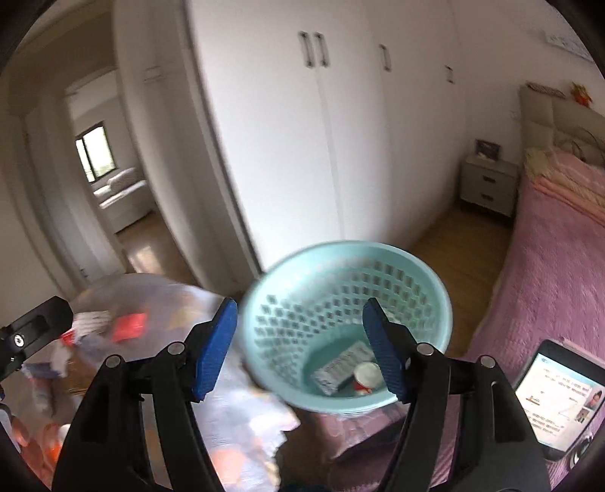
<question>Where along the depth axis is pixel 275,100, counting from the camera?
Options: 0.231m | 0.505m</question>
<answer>0.505m</answer>
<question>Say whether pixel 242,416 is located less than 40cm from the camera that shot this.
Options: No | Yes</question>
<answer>Yes</answer>
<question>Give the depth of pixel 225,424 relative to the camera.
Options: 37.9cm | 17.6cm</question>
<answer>17.6cm</answer>
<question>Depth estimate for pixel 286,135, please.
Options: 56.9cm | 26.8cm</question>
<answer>56.9cm</answer>
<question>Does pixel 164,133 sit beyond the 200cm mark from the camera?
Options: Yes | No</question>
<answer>No</answer>
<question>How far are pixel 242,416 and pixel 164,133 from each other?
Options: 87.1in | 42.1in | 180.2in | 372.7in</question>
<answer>42.1in</answer>
